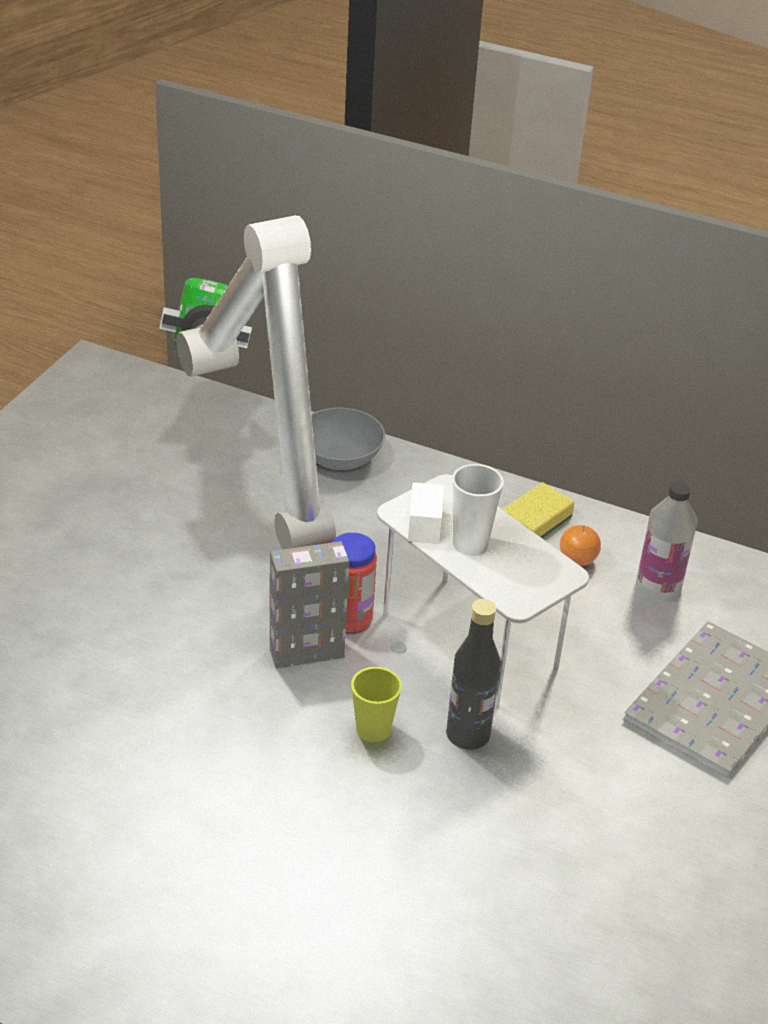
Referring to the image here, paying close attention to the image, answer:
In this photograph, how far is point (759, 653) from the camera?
220.6cm

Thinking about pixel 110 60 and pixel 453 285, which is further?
pixel 110 60

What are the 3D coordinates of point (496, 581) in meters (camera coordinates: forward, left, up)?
(2.037, -0.148, -0.091)

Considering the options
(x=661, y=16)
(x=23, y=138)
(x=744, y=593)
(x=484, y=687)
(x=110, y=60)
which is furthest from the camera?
(x=661, y=16)

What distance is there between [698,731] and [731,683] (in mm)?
111

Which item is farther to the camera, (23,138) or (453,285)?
(23,138)

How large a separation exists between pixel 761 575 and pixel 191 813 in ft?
3.137

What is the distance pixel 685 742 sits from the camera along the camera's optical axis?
2067 millimetres

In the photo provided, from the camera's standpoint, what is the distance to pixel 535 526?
236.9 centimetres

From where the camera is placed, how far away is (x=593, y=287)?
2613 millimetres

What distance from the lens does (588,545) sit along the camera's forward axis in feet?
7.600

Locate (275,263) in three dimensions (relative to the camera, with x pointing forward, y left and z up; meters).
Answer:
(1.998, 0.140, 0.320)

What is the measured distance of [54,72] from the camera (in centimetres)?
501.4

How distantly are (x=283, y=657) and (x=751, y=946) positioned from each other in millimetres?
722

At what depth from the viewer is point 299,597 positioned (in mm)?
2078

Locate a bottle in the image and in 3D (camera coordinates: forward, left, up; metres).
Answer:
(474,681), at (1.974, -0.115, -0.216)

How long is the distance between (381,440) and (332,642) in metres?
0.467

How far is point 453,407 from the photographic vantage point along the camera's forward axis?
2.886 metres
